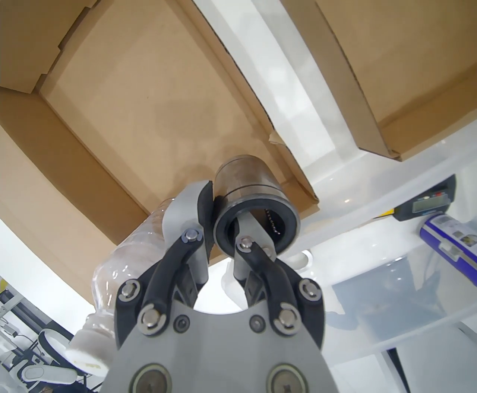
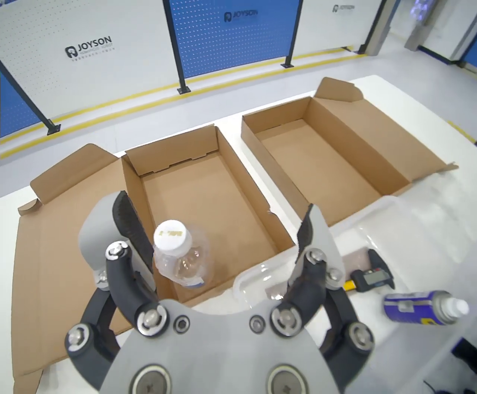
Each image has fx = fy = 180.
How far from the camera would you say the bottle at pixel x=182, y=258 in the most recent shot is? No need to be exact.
186 millimetres
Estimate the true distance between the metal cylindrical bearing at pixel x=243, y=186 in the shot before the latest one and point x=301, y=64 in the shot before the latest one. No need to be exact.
151 millimetres
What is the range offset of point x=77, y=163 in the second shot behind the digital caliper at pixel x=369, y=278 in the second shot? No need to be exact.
57 millimetres
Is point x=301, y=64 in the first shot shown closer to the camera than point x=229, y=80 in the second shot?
yes
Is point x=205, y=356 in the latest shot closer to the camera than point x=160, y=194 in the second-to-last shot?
yes
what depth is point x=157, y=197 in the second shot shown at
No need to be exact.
391 millimetres
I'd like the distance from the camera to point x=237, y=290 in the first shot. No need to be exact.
177 millimetres
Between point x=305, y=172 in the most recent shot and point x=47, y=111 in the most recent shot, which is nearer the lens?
point x=305, y=172 in the most recent shot
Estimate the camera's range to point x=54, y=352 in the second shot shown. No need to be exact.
227 millimetres
